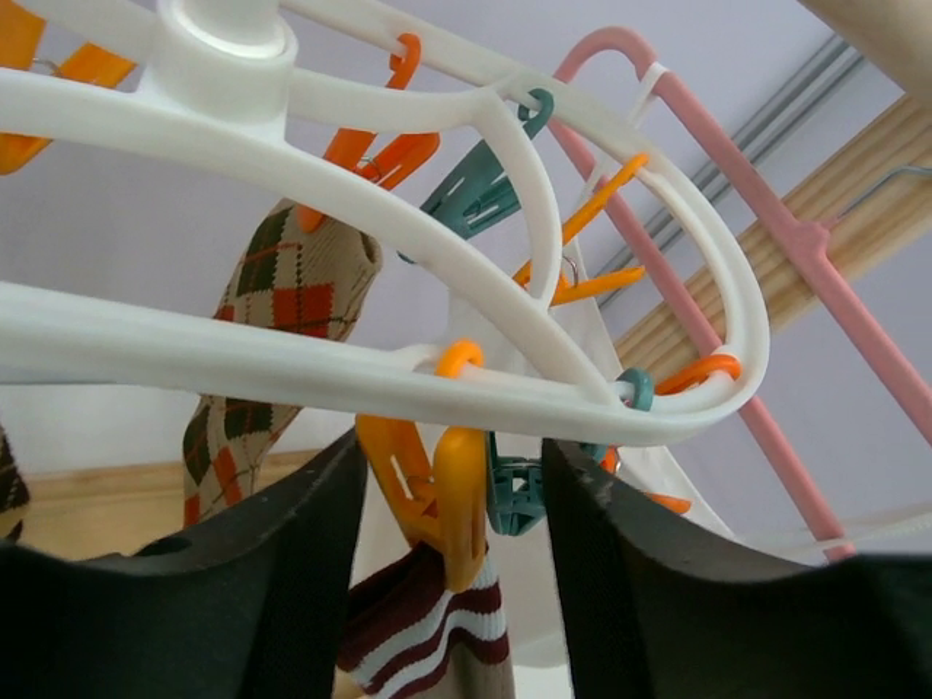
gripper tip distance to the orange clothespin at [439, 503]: 30 millimetres.
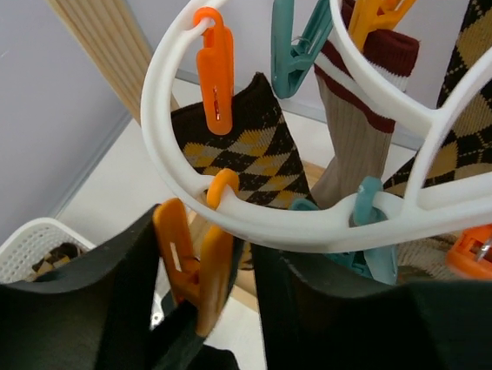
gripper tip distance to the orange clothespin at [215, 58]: 65 millimetres.
